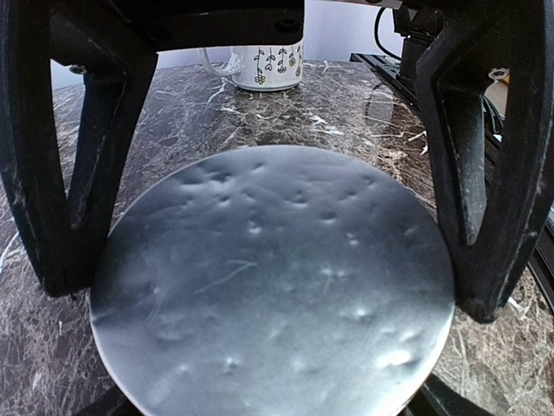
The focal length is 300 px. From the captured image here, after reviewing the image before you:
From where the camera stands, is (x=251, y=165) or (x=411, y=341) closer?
(x=411, y=341)

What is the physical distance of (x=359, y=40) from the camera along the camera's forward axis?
0.49m

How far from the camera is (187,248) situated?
0.06 meters

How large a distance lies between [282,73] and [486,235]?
0.30 metres

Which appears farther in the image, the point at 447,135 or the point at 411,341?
the point at 447,135

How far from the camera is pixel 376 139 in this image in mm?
235

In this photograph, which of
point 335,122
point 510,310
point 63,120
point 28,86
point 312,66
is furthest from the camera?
point 312,66

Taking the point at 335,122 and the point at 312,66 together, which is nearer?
the point at 335,122

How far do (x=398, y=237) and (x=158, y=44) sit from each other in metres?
0.09

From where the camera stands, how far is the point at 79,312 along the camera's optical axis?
0.387ft

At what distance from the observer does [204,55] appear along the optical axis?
0.28 metres

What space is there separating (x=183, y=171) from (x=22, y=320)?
0.425 ft

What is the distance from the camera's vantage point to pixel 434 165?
0.07 meters

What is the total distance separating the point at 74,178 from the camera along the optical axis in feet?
0.21

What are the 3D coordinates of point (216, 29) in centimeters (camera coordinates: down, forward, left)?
(-5.5, 7.9, 1.6)

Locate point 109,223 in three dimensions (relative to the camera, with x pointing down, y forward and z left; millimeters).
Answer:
(4, 70, 42)

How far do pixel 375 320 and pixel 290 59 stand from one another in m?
0.31

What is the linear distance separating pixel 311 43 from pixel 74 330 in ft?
1.82

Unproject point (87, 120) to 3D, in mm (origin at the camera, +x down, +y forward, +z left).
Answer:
(-25, 71, 52)

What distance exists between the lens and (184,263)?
6.1cm

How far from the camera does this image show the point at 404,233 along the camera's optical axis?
0.202 feet

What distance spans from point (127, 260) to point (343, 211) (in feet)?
0.16

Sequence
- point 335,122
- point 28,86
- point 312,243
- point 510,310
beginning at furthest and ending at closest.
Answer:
point 335,122 → point 510,310 → point 312,243 → point 28,86
